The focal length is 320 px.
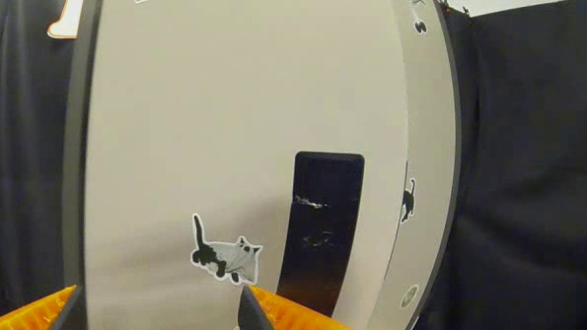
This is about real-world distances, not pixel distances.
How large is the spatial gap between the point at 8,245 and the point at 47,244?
114 mm

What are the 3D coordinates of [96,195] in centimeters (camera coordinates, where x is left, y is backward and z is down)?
(15.8, -21.9, 3.1)

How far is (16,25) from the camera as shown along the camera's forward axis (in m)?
0.549

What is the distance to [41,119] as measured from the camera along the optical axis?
61.4cm

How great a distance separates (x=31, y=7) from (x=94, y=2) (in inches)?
29.37

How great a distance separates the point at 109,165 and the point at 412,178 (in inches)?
13.53

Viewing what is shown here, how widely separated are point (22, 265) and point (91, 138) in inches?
28.57

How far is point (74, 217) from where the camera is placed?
0.218m

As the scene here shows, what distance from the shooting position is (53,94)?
0.628 m

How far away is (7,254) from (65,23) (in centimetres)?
77.2

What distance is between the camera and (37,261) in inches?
23.69

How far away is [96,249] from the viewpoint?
22.1cm

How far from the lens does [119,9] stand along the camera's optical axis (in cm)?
21.1

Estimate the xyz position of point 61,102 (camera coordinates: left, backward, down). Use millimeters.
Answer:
(590, -641, -190)

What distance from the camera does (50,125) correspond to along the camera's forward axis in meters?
0.628

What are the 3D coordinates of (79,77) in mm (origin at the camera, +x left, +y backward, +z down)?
(177, -213, -88)

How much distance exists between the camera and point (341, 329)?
0.106 metres
